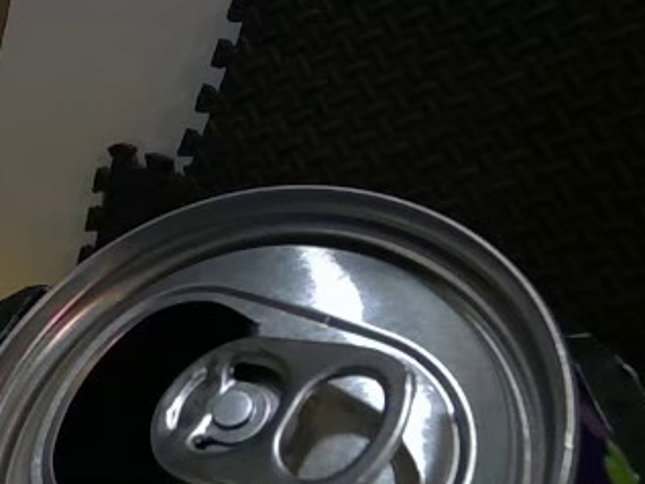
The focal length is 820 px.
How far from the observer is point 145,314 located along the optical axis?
0.262 feet

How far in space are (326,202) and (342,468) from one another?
2.7cm

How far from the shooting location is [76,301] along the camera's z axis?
0.263 ft

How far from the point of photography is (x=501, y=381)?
0.234ft

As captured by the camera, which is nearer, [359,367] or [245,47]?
[359,367]

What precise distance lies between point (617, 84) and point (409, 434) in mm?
758

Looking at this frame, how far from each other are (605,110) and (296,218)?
74.6 cm

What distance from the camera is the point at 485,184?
0.837 metres

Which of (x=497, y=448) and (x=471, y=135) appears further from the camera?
(x=471, y=135)

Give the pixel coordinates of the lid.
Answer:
(127, 411)

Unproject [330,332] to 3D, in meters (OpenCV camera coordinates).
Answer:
(0.001, 0.008, 0.077)

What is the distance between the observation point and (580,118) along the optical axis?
786 mm

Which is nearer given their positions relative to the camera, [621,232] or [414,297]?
[414,297]

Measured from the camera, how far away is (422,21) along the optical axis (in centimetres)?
84.5

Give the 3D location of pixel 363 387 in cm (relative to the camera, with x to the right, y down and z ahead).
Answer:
(0.3, 1.3, 7.2)

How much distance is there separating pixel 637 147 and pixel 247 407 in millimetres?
757

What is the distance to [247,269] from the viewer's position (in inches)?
3.20

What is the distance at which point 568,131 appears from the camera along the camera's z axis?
2.596 feet
